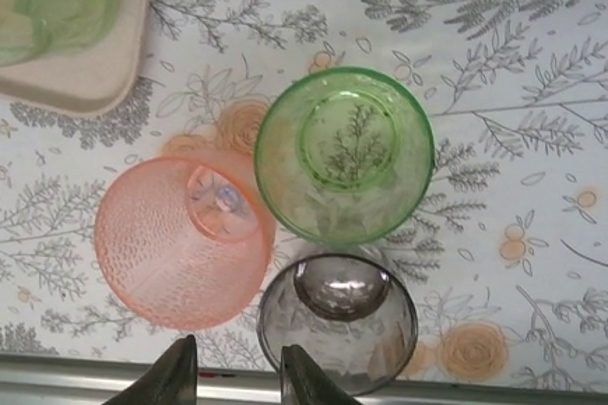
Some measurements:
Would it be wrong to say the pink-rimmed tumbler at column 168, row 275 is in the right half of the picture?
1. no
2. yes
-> 2.
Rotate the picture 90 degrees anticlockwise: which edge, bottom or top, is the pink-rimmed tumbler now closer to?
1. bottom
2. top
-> 1.
